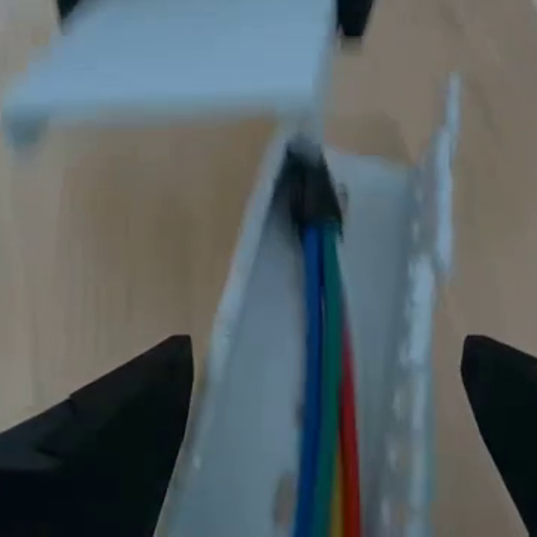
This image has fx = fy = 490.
Query: does the gripper need to shift left to line up with the slotted channel at (257, 322)
Result: yep
Query: Going 6 cm along the direction the fingers point: short of the slotted channel at (257, 322) still?
Result: nope
